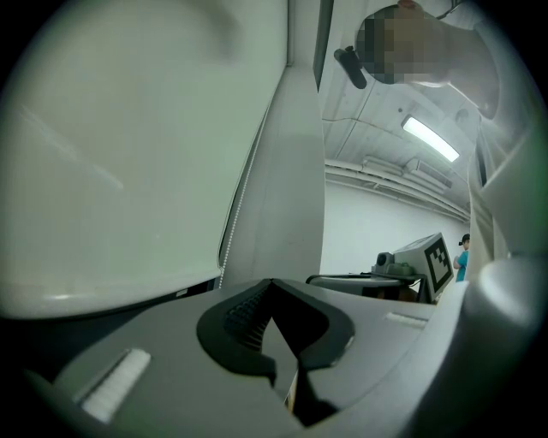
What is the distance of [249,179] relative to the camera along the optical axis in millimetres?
339

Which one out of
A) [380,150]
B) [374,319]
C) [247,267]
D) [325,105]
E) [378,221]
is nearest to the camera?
[374,319]

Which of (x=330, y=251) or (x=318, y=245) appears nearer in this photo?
(x=318, y=245)

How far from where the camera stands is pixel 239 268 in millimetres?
274

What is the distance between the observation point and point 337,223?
1927 mm

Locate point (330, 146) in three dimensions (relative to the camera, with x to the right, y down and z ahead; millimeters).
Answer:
(917, -1120, 1794)

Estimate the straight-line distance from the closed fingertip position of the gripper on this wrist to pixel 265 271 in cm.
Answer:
17.5

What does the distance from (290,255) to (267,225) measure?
3.41 inches

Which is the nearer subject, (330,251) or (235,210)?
(235,210)

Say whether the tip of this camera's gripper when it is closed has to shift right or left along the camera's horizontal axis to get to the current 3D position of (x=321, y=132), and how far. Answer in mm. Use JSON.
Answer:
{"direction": "right", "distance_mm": 165}

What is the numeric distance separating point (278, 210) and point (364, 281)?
23.2 centimetres

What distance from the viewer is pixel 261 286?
0.318 feet

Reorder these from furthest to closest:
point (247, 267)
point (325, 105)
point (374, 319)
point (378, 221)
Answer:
point (378, 221), point (325, 105), point (247, 267), point (374, 319)

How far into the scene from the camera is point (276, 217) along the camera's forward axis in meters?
0.30

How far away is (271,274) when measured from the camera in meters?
0.27

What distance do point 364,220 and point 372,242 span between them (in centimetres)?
39.6

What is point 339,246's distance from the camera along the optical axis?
1.83 meters

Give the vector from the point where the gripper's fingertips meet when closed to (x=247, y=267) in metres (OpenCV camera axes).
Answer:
(-0.064, 0.058, 0.164)

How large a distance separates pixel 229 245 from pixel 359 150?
234.4 centimetres

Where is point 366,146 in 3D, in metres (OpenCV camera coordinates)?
(1.449, -1.093, 1.586)

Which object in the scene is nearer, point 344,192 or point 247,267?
point 247,267

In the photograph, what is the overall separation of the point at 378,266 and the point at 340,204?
83.91 inches

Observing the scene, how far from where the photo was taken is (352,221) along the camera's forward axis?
1927 mm

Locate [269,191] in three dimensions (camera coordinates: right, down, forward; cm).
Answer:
(-0.7, -6.7, 32.6)

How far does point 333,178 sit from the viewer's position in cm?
203.6

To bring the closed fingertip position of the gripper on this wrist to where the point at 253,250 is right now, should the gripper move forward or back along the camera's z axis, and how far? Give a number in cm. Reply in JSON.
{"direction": "forward", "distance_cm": 17.5}

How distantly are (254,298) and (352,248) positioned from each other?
2188mm
